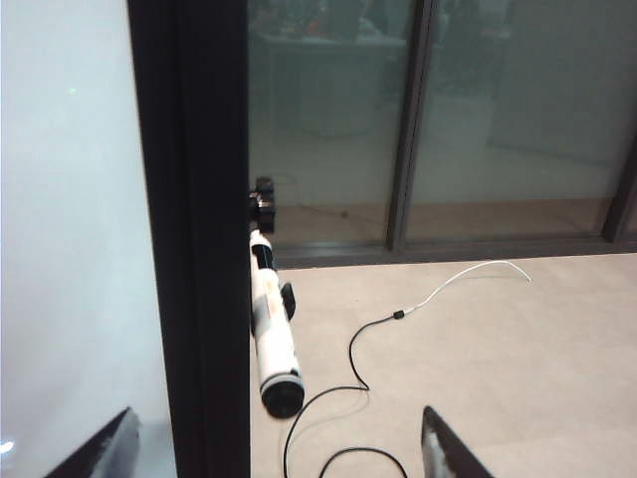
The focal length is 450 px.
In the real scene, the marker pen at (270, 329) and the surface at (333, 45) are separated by 153 centimeters, point to point.
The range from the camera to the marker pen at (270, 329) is 18 centimeters.
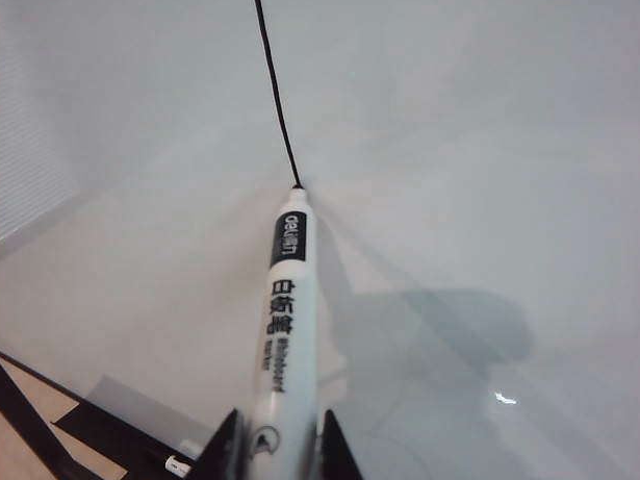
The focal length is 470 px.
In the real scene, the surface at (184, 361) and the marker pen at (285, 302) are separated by 25 centimeters, point to point.
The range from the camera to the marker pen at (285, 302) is 13 centimeters.
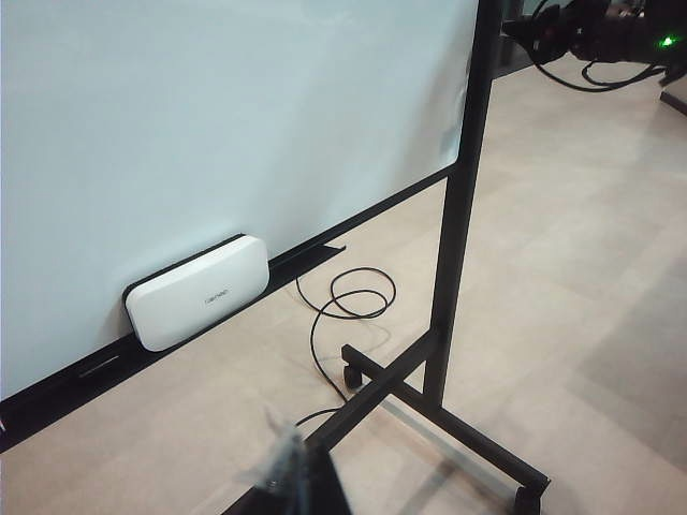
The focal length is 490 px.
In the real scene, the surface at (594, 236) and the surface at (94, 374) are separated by 176 centimeters, point to point.
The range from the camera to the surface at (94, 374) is 38 centimeters.
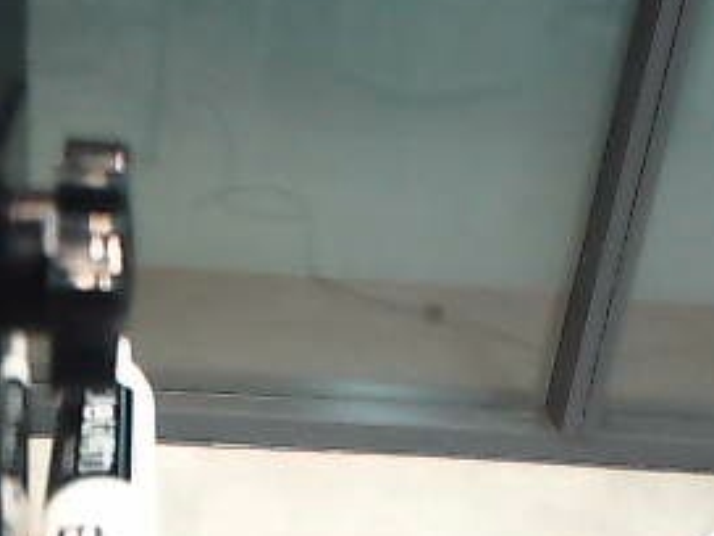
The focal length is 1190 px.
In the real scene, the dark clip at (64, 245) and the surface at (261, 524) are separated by 155 centimeters, point to point.
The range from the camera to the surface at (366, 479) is 175 centimeters.
